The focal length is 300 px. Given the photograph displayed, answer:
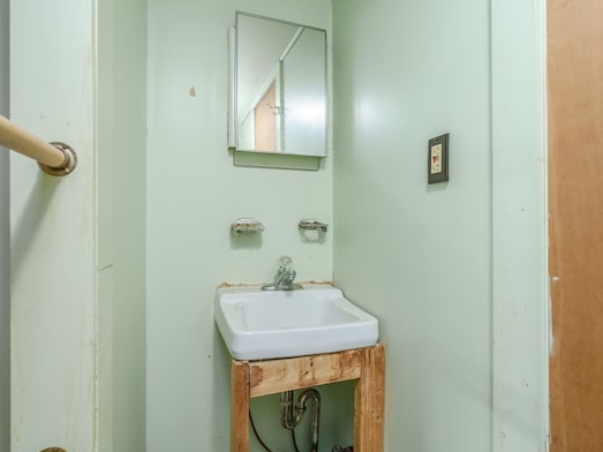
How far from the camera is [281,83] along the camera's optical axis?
129 cm

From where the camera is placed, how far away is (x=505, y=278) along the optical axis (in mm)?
548

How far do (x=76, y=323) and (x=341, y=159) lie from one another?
3.53ft

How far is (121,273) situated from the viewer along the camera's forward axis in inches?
29.4

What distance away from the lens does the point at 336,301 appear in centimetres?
120

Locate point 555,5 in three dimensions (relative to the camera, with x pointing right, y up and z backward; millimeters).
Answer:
(408, 354, -482)

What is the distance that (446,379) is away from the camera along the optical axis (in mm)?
693

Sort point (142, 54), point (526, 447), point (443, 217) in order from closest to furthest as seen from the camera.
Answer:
point (526, 447)
point (443, 217)
point (142, 54)

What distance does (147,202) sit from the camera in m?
1.17

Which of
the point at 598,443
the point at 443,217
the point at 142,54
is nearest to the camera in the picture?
the point at 598,443

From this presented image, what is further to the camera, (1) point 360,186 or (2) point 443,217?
(1) point 360,186

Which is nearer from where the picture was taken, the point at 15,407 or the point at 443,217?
the point at 15,407

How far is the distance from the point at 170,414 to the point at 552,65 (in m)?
1.53

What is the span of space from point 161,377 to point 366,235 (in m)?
0.96

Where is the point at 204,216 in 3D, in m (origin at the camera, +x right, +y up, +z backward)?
(-0.39, 0.04, -1.25)

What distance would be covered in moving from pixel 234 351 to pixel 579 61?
920 millimetres

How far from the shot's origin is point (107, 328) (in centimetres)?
58

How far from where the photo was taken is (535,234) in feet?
1.66

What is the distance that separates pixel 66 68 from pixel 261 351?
72cm

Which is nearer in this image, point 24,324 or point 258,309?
point 24,324

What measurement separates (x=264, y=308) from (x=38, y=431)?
771 millimetres

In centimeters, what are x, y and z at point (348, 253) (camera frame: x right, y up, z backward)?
(19, -11, -122)

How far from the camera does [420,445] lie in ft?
2.53
